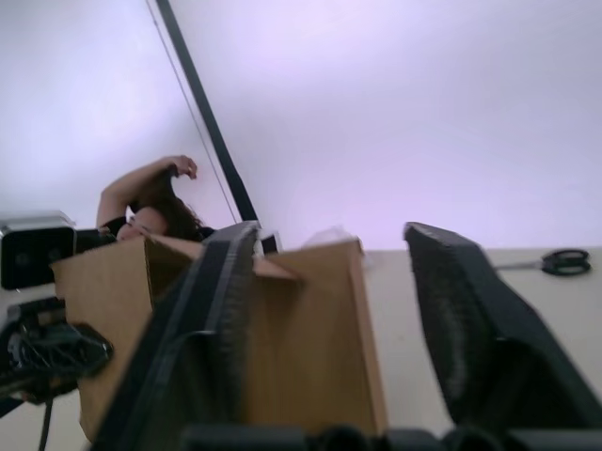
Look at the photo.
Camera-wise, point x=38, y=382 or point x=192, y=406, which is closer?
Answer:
Point x=192, y=406.
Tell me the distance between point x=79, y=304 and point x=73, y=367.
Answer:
1.2 inches.
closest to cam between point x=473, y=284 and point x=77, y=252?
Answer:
Point x=473, y=284.
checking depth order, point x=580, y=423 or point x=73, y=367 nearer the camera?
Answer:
Point x=580, y=423.
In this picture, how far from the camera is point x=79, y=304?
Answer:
7.7 inches.
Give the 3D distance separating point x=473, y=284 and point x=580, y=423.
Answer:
1.1 inches.
